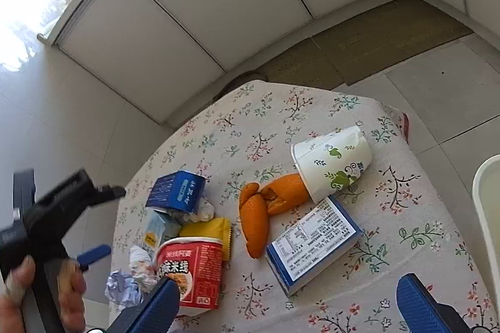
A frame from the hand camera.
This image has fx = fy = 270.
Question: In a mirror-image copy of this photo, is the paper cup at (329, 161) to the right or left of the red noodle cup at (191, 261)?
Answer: Left.

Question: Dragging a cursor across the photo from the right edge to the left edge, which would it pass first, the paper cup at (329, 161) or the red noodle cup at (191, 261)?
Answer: The paper cup.

